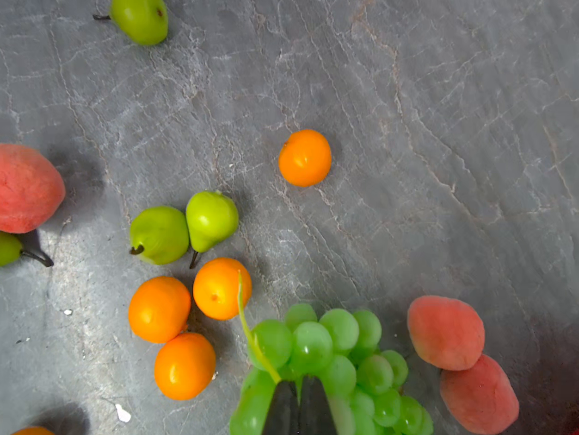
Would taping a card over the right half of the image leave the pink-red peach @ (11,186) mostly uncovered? yes
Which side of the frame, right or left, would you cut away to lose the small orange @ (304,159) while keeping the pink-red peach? right
